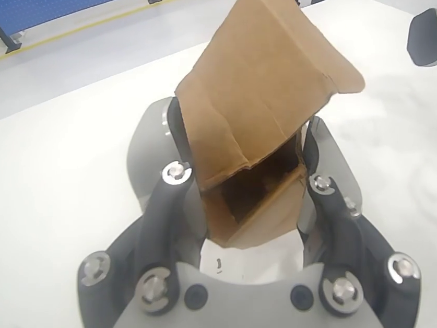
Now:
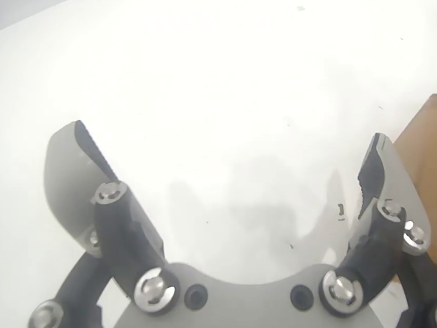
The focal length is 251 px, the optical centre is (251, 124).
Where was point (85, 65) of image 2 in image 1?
[2, 178]
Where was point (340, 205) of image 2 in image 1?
[218, 259]
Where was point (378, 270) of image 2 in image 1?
on the gripper
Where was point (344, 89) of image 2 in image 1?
hidden
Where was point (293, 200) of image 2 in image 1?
hidden
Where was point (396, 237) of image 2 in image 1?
on the gripper
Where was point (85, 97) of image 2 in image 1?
out of view
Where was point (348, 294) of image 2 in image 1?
on the gripper
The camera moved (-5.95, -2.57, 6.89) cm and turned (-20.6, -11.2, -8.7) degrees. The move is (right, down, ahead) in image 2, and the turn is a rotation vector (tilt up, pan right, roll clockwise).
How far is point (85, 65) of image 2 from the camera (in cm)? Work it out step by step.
Same point in image 1: (2, 178)
Lens distortion: too large to triangulate
Estimated depth ≈ 30.2 cm
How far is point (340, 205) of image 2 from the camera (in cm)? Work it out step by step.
Same point in image 1: (218, 259)
Lens distortion: small
With the camera's turn undone = (218, 259) rotated by (20.6, 11.2, 8.7) degrees = (257, 155)
Shift in x = 257 − 340 = -83 px
Pixels from centre = 257 − 251 = 6 px
Depth = (focal length × move right − pixels from centre × move ahead) ÷ shift = (251 × (-5.95) − 6 × 6.89) ÷ (-83) = (-1493.45 − 41.34) ÷ (-83) = -1534.79 ÷ (-83) = 18.5 cm
